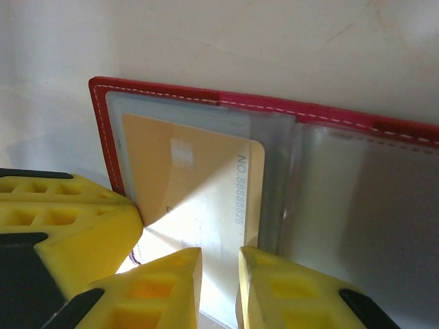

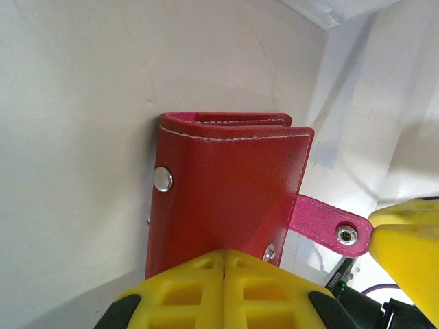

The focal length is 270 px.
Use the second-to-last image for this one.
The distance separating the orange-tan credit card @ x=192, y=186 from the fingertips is 2.8 cm.
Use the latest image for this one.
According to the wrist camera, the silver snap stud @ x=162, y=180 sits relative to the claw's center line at 3.7 cm up.
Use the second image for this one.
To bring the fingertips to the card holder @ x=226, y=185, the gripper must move 0.0 cm to the right, 3.1 cm up and 0.0 cm forward.
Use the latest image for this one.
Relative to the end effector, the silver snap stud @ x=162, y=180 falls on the left.
